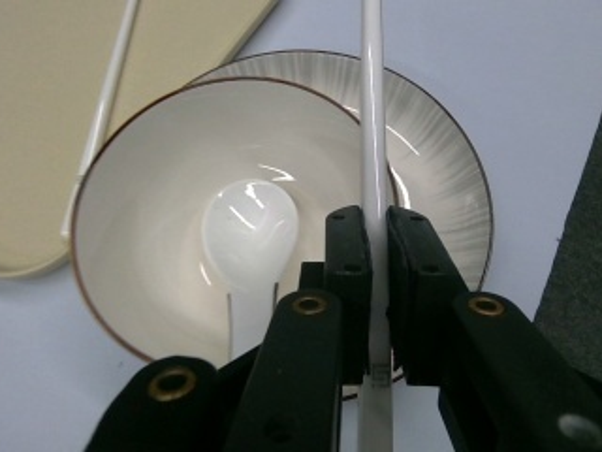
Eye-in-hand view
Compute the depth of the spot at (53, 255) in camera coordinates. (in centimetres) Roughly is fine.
About 22 centimetres.

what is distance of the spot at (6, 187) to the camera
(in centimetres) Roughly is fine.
About 24 centimetres.

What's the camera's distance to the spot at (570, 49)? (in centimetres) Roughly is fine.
About 26 centimetres.

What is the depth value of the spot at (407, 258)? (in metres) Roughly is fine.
About 0.08 metres.

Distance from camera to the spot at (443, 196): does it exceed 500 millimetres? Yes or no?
No.

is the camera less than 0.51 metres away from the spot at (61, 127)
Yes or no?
Yes.

